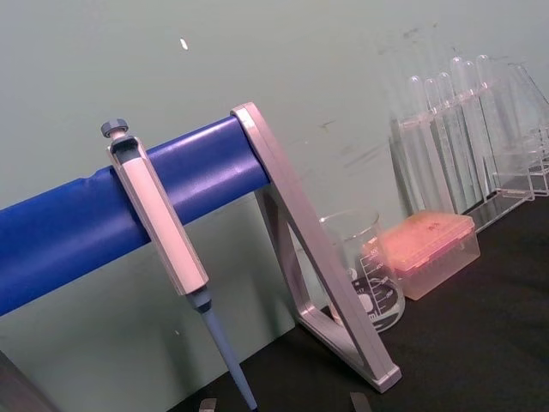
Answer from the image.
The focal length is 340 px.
Depth reading at pixel (515, 325), in cm? Reply in plain English.
Pixel (515, 325) sits 36.3 centimetres from the camera.
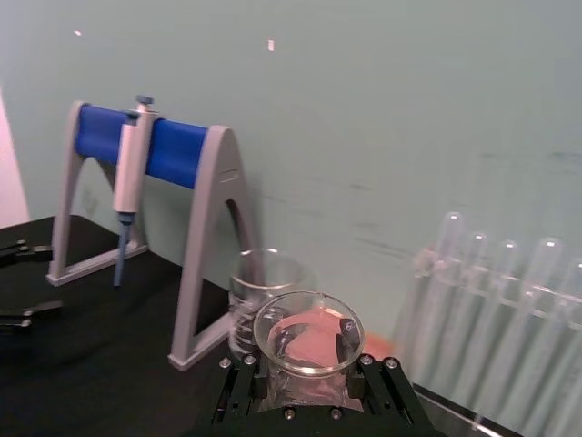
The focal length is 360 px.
Depth reading at pixel (339, 53), in cm? Reply in plain English.
Pixel (339, 53) sits 36.8 centimetres from the camera.
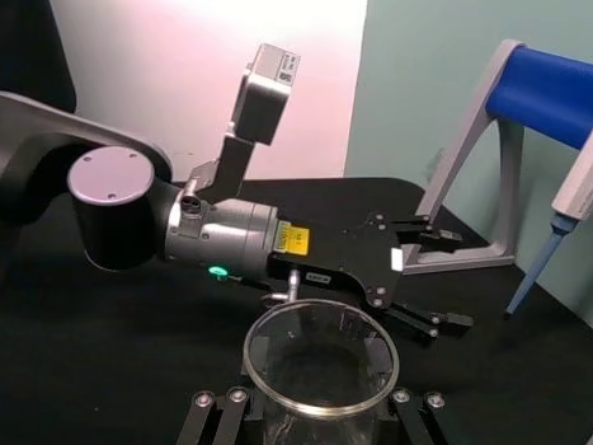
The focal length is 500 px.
Depth reading at pixel (359, 169), in cm? Reply in plain English.
Pixel (359, 169) sits 109.0 centimetres from the camera.
